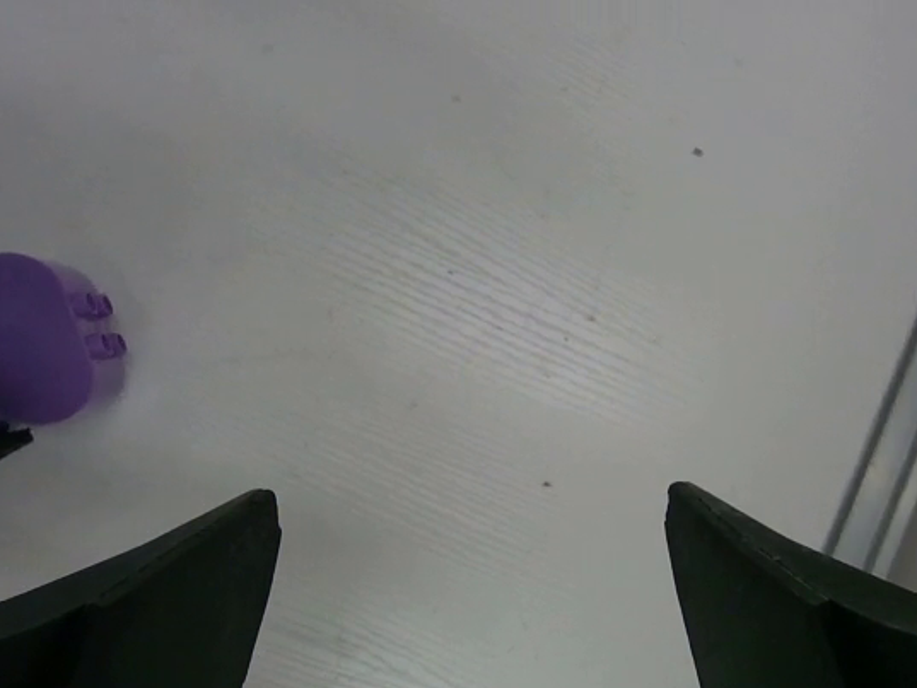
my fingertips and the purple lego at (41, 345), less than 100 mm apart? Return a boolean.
False
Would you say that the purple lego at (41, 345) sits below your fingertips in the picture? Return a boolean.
False
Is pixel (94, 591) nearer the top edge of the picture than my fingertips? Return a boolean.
False
